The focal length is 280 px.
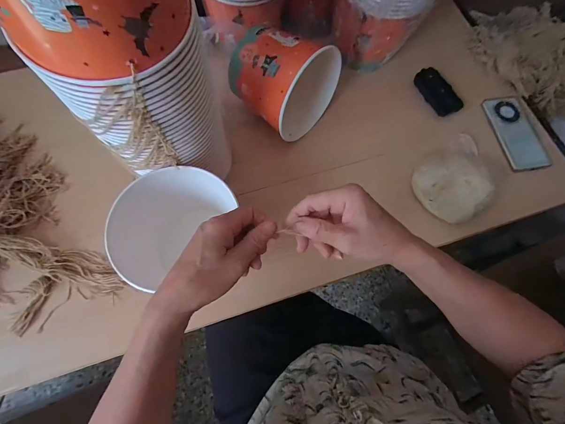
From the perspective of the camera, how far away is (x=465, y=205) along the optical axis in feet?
1.53

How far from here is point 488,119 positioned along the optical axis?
22.59 inches

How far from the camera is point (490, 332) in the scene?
1.054ft

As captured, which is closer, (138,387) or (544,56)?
(138,387)

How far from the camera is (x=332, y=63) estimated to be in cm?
47.9

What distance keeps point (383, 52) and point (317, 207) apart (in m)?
0.41

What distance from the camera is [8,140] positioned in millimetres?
526

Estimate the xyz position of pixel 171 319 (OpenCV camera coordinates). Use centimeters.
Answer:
(-9.8, 9.5, 25.1)

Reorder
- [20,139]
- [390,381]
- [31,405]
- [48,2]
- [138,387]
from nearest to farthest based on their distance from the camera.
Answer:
[48,2], [138,387], [390,381], [20,139], [31,405]

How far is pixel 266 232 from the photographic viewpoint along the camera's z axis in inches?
12.01

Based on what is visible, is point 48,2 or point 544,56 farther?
point 544,56

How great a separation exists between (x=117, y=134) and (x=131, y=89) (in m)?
0.08

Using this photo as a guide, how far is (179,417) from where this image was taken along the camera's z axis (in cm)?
47.0

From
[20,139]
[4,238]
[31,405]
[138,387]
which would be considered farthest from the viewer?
[31,405]

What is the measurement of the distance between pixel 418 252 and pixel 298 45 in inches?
13.49

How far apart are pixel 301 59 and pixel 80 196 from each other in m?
0.47

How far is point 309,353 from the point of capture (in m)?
0.45

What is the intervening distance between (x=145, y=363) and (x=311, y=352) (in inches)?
10.81

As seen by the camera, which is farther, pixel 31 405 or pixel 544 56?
pixel 31 405

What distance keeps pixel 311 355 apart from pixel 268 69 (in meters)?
0.45

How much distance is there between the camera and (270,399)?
41.7cm

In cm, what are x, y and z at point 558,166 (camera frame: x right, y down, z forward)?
(51.9, -8.5, 53.3)

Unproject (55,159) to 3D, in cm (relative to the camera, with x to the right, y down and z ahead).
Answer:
(-42.0, -9.7, 52.5)
